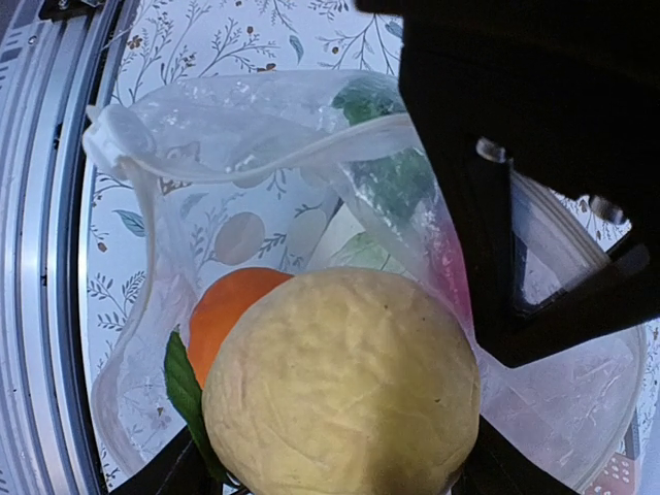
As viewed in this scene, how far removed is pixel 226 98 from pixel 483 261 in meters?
0.241

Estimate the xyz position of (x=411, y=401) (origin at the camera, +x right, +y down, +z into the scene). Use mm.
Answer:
(15, 30, 61)

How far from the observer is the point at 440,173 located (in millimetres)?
66

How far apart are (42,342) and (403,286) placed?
0.285m

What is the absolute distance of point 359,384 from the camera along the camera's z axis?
0.201 ft

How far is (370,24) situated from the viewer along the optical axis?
287 mm

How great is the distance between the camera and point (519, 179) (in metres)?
0.067

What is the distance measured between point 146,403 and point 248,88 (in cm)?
25.6

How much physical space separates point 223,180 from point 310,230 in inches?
2.87

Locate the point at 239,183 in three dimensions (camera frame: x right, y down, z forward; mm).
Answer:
(-67, -45, 247)

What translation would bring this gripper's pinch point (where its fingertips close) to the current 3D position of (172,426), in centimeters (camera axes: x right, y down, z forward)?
(-12.1, 8.4, 12.9)

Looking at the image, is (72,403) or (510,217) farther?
(72,403)

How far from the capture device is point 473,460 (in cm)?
6.4

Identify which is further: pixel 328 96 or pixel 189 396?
pixel 328 96

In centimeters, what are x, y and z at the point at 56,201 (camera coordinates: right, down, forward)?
(-21.9, -3.5, 21.8)

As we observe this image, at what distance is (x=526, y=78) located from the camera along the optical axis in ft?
0.124

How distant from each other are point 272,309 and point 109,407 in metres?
0.239

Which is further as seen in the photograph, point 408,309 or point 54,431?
point 54,431

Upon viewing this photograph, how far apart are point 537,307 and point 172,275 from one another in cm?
22.8

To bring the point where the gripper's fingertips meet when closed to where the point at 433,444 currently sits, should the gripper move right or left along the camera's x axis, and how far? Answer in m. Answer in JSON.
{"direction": "right", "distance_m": 0.019}

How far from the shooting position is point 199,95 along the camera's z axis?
246 mm

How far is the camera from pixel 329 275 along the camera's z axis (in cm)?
7.5

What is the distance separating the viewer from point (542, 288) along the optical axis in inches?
2.96

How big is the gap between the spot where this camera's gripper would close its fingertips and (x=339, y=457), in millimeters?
39

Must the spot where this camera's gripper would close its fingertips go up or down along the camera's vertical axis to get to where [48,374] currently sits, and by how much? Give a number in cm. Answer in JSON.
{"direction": "down", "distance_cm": 5.1}
